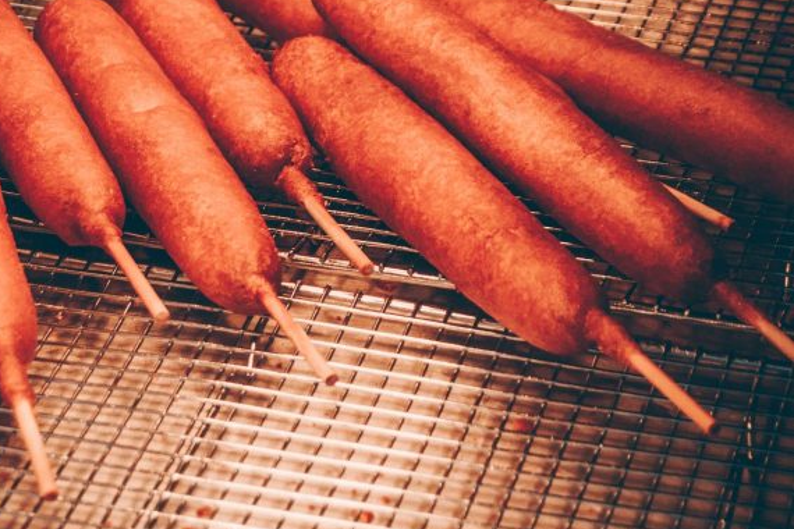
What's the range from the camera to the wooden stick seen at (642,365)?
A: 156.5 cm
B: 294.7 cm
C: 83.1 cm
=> C
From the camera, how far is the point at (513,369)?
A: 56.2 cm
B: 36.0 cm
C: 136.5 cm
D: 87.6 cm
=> D
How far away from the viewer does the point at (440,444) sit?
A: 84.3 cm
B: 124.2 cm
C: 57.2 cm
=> A
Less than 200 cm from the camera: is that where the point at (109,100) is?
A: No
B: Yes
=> B
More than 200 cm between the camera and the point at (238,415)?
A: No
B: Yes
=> A
